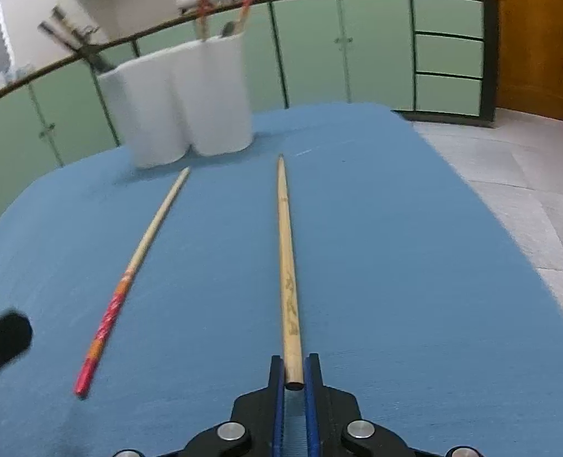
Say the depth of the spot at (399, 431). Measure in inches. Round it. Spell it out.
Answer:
four inches
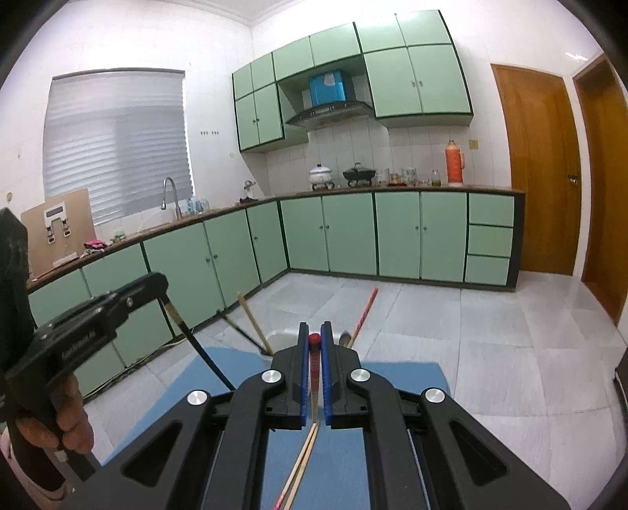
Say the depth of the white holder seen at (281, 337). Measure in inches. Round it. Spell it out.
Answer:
sixteen inches
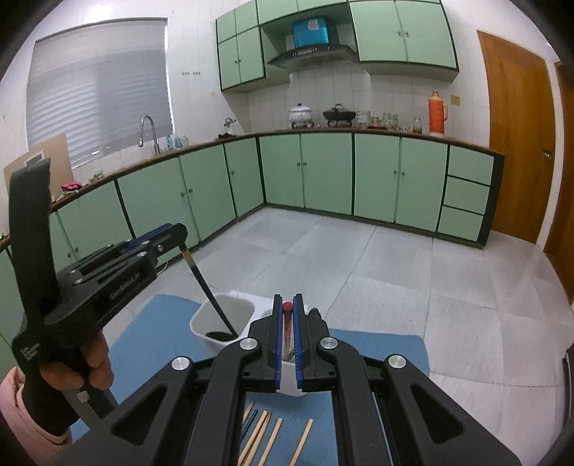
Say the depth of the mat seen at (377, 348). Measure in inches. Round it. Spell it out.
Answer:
twelve inches
